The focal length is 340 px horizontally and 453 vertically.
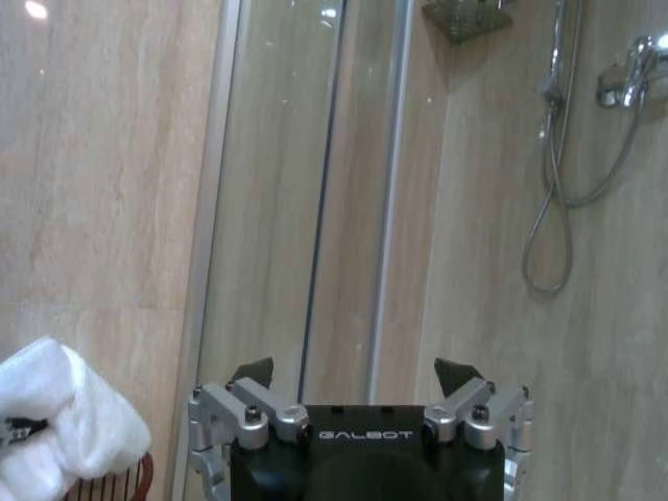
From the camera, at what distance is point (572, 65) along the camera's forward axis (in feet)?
3.229

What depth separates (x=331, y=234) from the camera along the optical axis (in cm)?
97.8

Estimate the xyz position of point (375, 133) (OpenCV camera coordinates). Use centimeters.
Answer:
(11.8, -28.6, 106.6)

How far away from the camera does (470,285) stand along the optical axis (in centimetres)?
114.9

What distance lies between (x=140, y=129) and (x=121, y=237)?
157 millimetres

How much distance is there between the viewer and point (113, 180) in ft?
2.046

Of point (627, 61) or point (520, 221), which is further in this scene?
point (520, 221)

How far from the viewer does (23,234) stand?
552 millimetres

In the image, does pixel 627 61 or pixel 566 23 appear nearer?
pixel 627 61

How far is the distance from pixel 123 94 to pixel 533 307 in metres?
1.096

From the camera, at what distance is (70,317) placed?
0.597 meters

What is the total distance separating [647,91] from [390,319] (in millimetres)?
820

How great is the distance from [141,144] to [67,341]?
0.973 ft

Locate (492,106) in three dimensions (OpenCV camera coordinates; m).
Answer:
(0.530, -0.379, 1.162)

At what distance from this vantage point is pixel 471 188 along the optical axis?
3.898 ft

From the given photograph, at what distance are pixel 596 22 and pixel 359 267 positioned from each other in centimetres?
85.1

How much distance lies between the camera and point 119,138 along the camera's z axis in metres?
0.626

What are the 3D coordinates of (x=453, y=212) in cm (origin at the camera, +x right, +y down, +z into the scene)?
(42.0, -11.5, 122.9)

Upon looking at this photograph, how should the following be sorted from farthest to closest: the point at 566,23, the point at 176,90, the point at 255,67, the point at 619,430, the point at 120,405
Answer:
the point at 566,23 → the point at 619,430 → the point at 255,67 → the point at 176,90 → the point at 120,405

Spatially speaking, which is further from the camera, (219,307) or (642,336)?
(642,336)

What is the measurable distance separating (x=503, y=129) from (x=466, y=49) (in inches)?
11.87

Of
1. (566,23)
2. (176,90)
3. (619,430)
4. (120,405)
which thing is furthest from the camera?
(566,23)

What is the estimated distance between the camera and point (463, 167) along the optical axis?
1.218 meters
